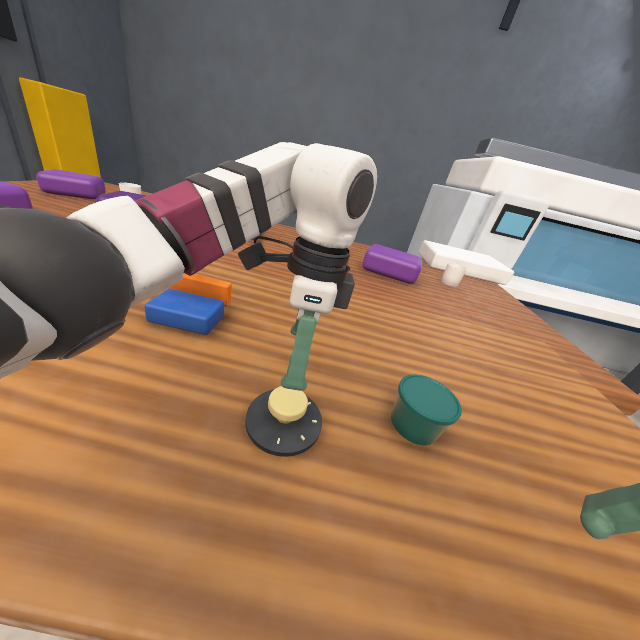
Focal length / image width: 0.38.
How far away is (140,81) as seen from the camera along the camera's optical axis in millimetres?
4314

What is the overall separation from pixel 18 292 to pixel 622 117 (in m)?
6.657

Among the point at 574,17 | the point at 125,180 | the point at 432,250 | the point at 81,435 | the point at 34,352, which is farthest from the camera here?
the point at 125,180

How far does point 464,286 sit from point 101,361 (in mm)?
1584

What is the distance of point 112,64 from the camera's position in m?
4.010

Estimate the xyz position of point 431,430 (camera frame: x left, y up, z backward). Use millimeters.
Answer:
(-193, -191, -465)

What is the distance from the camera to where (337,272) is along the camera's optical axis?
0.941 feet

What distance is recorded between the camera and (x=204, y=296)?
2.257ft

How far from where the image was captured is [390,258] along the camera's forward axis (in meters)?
1.286

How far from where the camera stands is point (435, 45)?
3.771 m

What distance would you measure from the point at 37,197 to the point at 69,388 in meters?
1.430

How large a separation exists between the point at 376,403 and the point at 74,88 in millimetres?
5580

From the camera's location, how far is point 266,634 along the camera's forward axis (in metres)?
0.264

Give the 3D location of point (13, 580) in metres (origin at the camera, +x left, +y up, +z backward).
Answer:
(0.297, -0.252, -0.260)

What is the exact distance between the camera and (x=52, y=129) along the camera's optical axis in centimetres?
316.0

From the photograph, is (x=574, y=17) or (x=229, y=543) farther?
(x=574, y=17)

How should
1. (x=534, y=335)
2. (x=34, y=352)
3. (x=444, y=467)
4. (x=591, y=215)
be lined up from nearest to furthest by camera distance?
(x=34, y=352) < (x=444, y=467) < (x=534, y=335) < (x=591, y=215)

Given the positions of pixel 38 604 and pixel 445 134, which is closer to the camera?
pixel 38 604

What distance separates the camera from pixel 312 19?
12.365ft

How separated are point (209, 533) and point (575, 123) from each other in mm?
6302

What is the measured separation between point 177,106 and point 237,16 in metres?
1.546

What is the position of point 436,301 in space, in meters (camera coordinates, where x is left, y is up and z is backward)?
(-0.521, 0.083, -1.199)
